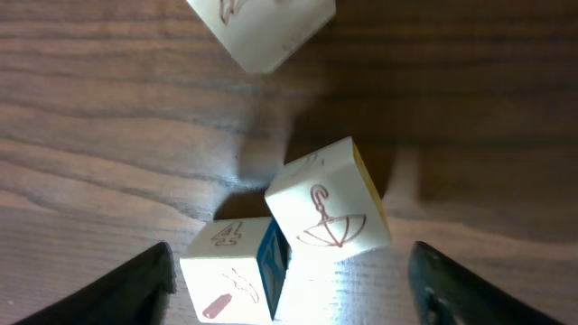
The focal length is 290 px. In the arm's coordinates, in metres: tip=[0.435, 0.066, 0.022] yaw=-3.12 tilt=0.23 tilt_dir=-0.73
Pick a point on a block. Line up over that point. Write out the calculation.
Block: at (233, 258)
Going straight down, the gripper lands at: (287, 261)
Offset right in the image ≈ -0.019 m
Offset up in the image ≈ -0.002 m
Image right, in the arm's axes = (cos(yaw), sin(yaw)) = (cos(-3.12), sin(-3.12)) = (-1.000, -0.022)
Image up, in the arm's axes = (-sin(yaw), cos(yaw)) = (0.022, -1.000)
Move = offset right × image right + offset up × image up = -0.019 × (-1.000, -0.022) + (-0.002) × (0.022, -1.000) = (0.019, 0.002) m
New position = tip + move = (0.435, 0.066) + (0.019, 0.002) = (0.454, 0.068) m
Length of the move = √(0.019² + 0.002²) = 0.019 m
Lined up to begin with (within 0.02 m)? 0.019 < 0.02, so yes
